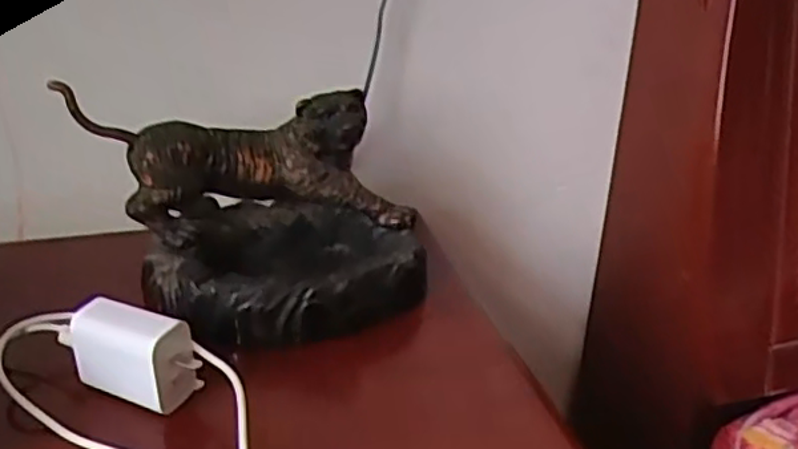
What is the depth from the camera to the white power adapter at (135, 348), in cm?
40.9
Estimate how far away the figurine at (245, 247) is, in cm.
48.7
